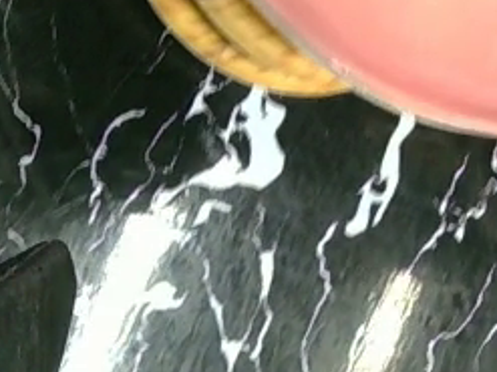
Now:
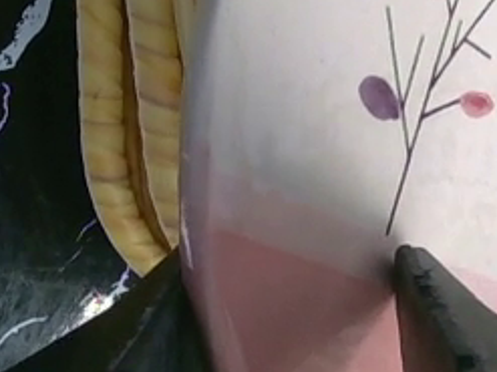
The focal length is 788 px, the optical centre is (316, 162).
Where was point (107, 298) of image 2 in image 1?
[197, 96]
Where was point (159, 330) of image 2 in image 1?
on the gripper
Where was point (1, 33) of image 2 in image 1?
out of view
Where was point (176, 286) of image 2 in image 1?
on the gripper
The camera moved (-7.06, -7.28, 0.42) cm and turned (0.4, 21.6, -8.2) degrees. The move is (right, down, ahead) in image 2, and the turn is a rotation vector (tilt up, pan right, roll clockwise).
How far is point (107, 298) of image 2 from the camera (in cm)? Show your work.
In image 1: (197, 96)
Lens distortion: small
With the camera's turn undone = (197, 96) rotated by (-0.4, -21.6, 8.2) degrees = (-128, 51)
Parallax in y = 51 - 298 = -247 px
Pixels from centre = 51 - 162 = -111 px
Depth = (focal length · move down - pixels from centre · move ahead) / parallax = (788 · (-7.28) - (-111) · 0.42) / (-247) = (-5736.64 - (-46.62)) / (-247) = -5690.02 / (-247) = 23.0 cm
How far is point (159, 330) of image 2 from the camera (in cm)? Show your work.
In image 1: it moves with the camera, so can't triangulate
Depth ≈ 10.1 cm
